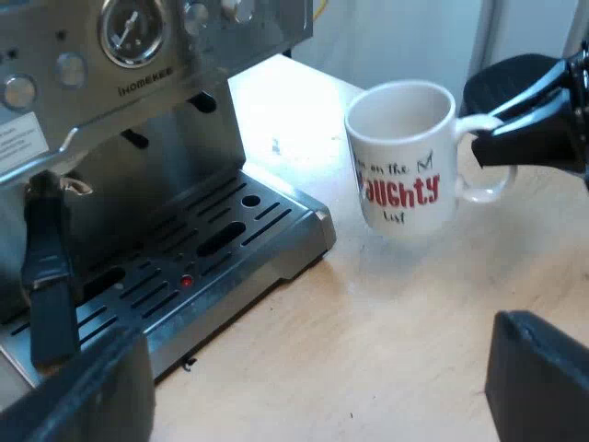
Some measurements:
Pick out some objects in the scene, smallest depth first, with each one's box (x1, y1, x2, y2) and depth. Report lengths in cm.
black portafilter: [21, 172, 81, 374], 28.8 cm
black portafilter: [472, 42, 589, 189], 35.6 cm
silver espresso machine: [0, 0, 335, 387], 50.1 cm

